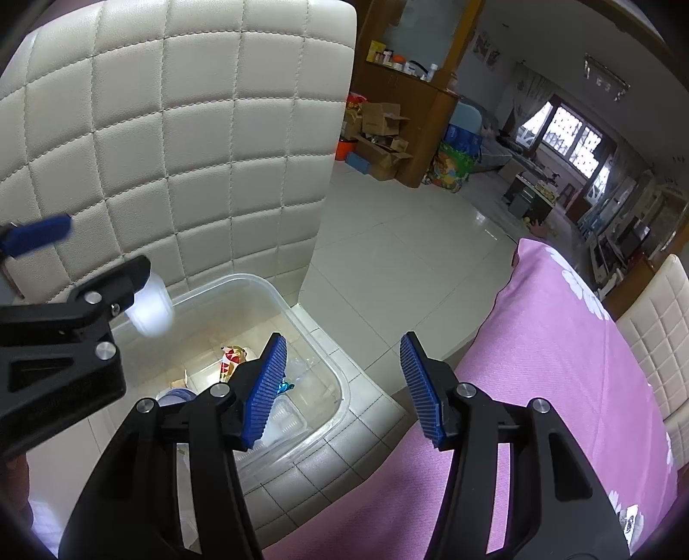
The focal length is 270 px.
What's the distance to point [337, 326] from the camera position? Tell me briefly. 41.4 in or so.
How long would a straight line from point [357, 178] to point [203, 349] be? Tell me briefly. Approximately 69.4 in.
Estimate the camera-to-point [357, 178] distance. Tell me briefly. That's 74.2 in.
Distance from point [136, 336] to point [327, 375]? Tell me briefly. Best guess: 9.4 in.
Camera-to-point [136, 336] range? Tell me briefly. Roughly 9.6 in.
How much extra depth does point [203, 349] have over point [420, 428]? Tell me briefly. Looks like 9.0 in.
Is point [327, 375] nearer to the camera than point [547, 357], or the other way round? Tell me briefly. Closer: point [547, 357]
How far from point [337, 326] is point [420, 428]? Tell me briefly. Around 36.0 in.
